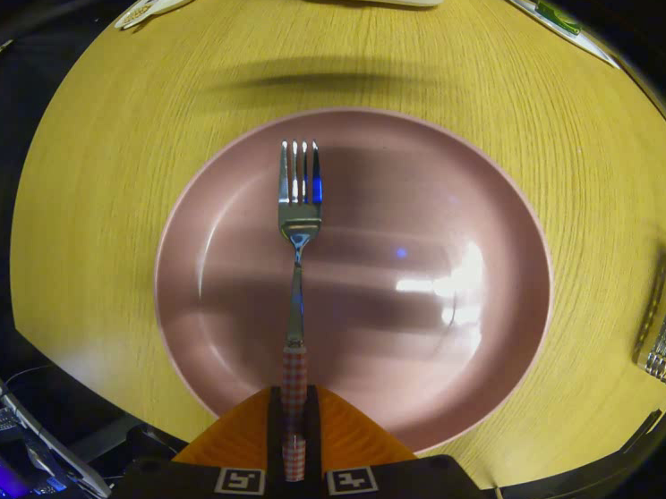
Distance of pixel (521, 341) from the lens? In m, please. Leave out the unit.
0.133
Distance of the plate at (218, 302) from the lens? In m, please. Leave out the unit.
0.160
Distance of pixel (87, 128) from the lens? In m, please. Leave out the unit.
0.192
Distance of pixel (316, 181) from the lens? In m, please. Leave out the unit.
0.150
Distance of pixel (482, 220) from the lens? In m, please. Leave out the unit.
0.143
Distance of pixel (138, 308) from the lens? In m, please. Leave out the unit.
0.179
